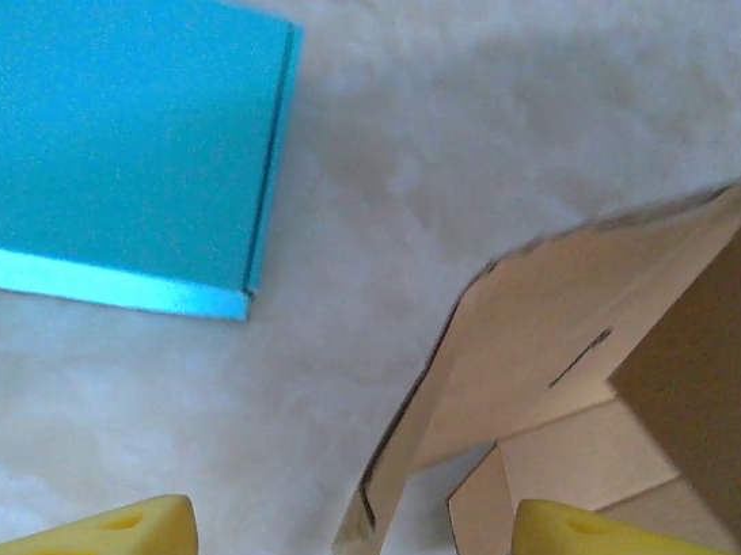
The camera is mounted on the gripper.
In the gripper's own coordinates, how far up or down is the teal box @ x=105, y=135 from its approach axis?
5.0 centimeters up
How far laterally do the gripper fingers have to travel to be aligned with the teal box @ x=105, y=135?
9.5 centimeters left
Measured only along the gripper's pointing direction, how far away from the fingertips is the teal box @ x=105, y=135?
14.2 centimeters
